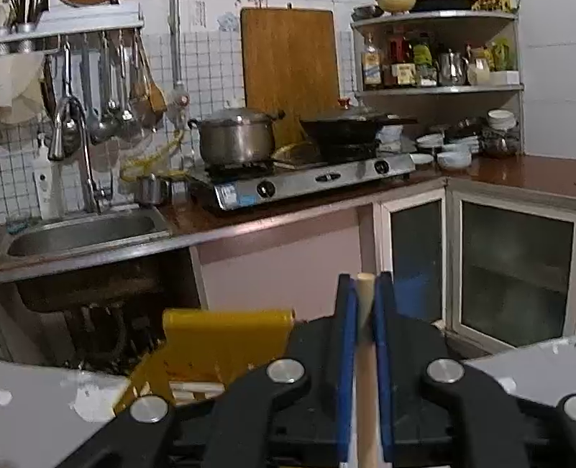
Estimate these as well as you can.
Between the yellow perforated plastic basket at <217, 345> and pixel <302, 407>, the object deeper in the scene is the yellow perforated plastic basket at <217, 345>.
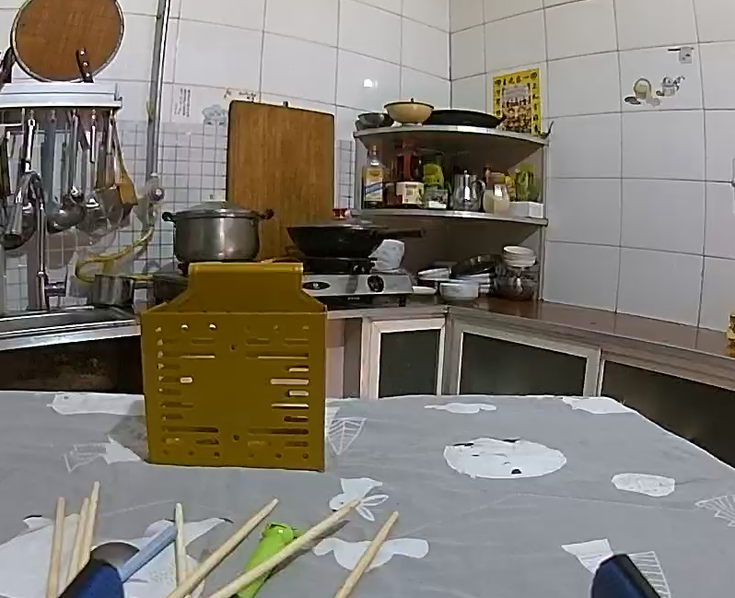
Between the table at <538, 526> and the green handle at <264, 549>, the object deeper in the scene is the table.
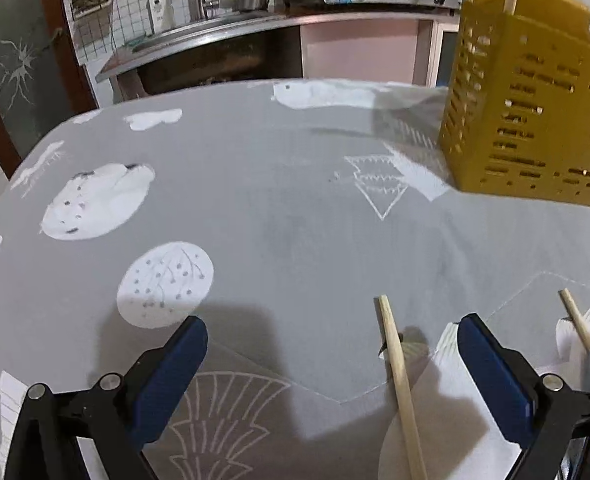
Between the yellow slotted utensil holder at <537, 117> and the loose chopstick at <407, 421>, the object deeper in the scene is the yellow slotted utensil holder.
